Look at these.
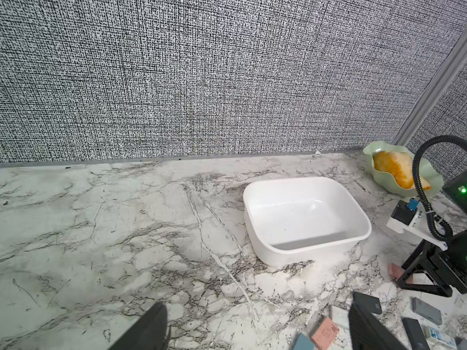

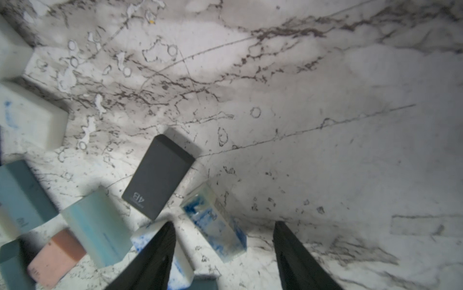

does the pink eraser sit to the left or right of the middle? Left.
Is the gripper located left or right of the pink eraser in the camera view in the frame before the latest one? Left.
